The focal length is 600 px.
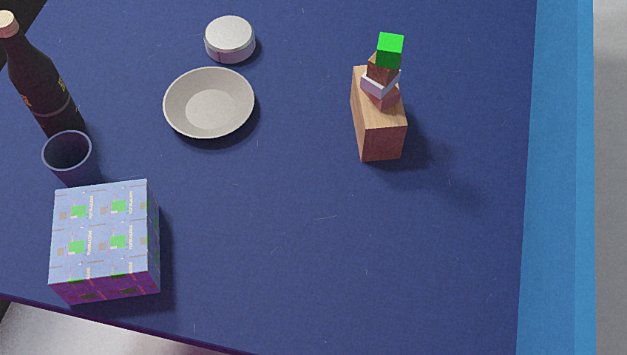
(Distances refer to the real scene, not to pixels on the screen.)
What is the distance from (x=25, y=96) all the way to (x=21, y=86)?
0.073 ft

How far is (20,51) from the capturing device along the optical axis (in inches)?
30.56

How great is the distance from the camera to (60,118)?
88.1 cm

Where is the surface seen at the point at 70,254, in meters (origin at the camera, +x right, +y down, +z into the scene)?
(-0.303, 0.096, 0.750)

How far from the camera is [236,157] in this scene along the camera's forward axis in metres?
0.917

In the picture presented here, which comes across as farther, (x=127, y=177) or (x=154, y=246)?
(x=127, y=177)

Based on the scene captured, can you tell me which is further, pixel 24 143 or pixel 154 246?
pixel 24 143

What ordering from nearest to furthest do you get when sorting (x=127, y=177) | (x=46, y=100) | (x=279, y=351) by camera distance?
(x=279, y=351) → (x=46, y=100) → (x=127, y=177)

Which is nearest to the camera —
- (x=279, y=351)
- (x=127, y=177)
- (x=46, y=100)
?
(x=279, y=351)

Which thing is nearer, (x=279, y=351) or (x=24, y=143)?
(x=279, y=351)

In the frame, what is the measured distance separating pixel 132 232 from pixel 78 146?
6.99 inches

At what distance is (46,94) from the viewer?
833 mm

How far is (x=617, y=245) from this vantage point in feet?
5.547

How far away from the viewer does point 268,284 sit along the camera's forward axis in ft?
2.664

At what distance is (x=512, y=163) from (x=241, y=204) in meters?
0.415

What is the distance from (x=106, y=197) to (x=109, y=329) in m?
0.887

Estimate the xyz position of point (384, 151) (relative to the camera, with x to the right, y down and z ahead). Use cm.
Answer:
(10.5, -3.9, 89.5)

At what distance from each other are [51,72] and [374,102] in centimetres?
44.8

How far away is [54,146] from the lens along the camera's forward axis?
0.833 meters

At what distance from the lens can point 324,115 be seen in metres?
0.960

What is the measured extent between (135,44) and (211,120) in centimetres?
22.1

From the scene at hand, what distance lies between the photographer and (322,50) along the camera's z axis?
1031 millimetres

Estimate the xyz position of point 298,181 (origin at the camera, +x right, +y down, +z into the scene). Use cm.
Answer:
(-2.3, 0.6, 89.6)
